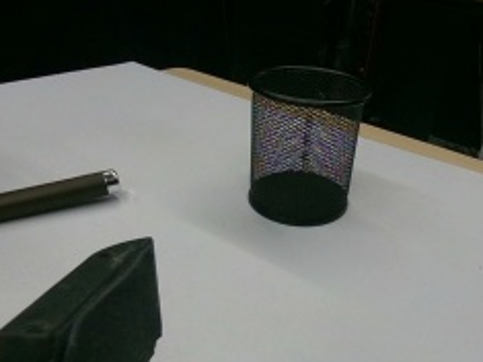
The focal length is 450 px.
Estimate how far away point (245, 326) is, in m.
0.254
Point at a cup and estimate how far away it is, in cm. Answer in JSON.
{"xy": [294, 202], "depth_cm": 33.4}
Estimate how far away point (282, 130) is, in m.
0.304
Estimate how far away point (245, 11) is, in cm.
161.5
